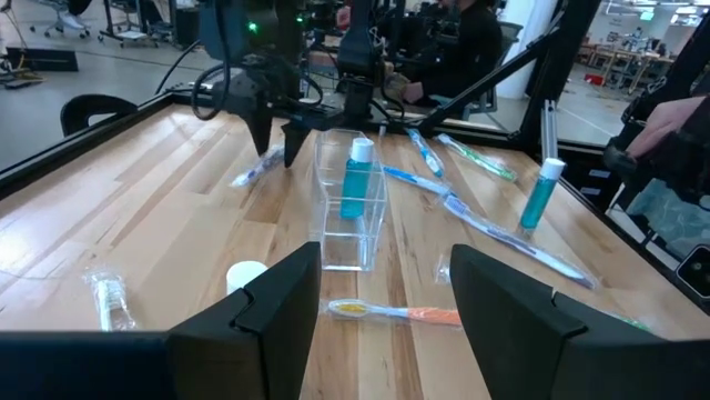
Prompt: How far is the blue white-capped tube at pixel (357, 179) to the point at (518, 55)? No need to be exact. Tell me briefly.
Response: About 501 millimetres apart.

Prompt: How far is the point at (531, 113) to the point at (58, 188)? No need to be exact. Tell me briefly.
Response: About 784 millimetres apart.

Prompt: How far is the point at (180, 136) to the point at (149, 126)? No need to be exact. Tell me briefly.
Response: About 67 millimetres apart.

Prompt: How far is the point at (525, 262) to the point at (103, 147)? No need to be exact. Tell me briefly.
Response: About 573 millimetres apart.

Prompt: i need the depth for the blue white-capped tube at pixel (357, 179)
No need to be exact. Answer in a sentence.
Response: Its depth is about 393 millimetres.

Prompt: In terms of depth, which comes first from the camera: the point at (149, 126) or the point at (58, 188)? Tell me briefly.
Response: the point at (58, 188)

Prompt: So how far away from us is the point at (518, 55) in this picture? No need to be exact. Answer in a sentence.
Response: I'd say 688 millimetres.

Prompt: Which of the point at (531, 113) and the point at (103, 147) is at the front, depth-wise? Answer in a sentence.
Response: The closer one is the point at (103, 147).

